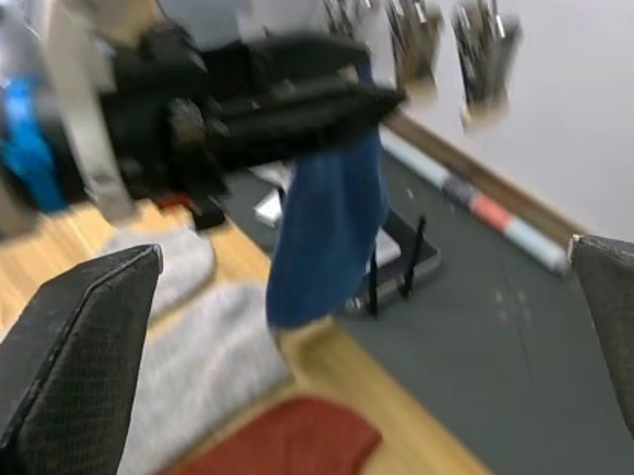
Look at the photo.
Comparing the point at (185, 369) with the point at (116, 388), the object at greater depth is the point at (185, 369).
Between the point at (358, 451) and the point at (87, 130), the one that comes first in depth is the point at (87, 130).
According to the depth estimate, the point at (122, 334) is 8.7cm from the camera.
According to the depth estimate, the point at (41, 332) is 7.1cm from the camera.
